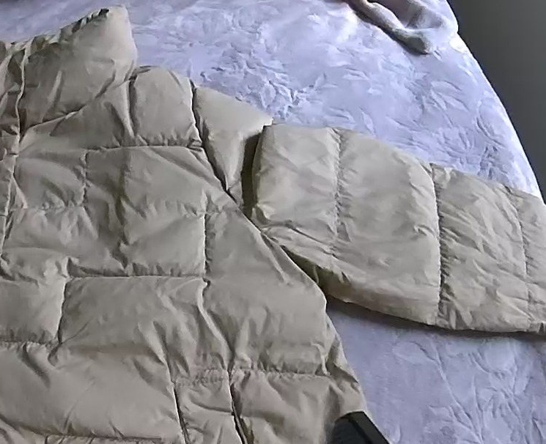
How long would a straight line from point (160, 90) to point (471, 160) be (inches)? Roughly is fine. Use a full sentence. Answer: Between point (160, 90) and point (471, 160), the distance is 12 in.
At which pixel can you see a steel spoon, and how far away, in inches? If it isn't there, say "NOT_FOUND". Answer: NOT_FOUND
